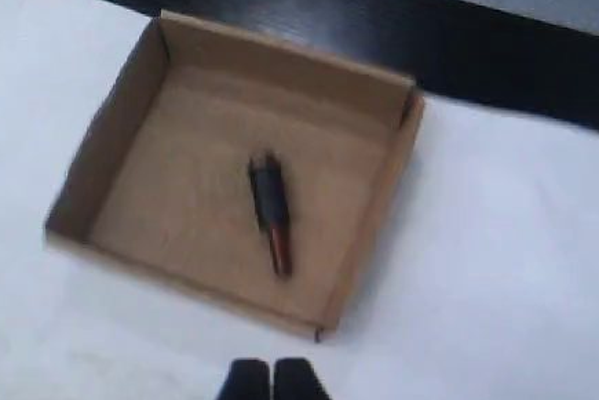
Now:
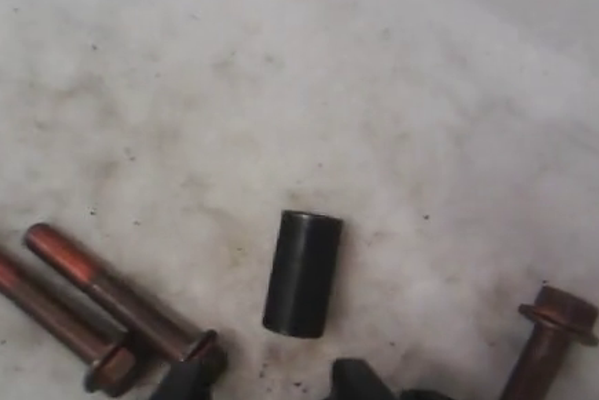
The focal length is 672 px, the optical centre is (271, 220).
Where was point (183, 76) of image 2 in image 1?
out of view
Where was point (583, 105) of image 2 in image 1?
hidden
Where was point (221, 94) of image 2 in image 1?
out of view
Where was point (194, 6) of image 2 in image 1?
[21, 381]
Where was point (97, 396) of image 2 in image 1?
out of view
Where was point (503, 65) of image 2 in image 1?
[192, 378]
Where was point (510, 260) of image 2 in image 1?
out of view
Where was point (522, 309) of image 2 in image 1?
out of view
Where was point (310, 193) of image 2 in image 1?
out of view
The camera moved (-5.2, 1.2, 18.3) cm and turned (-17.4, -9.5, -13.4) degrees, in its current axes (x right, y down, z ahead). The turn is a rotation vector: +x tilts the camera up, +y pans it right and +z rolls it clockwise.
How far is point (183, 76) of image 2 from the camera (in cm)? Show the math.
Same point in image 1: out of view, so can't triangulate
Depth by eye ≈ 20.9 cm
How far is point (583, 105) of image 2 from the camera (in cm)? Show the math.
Same point in image 1: hidden, so can't triangulate
Depth by eye ≈ 18.7 cm
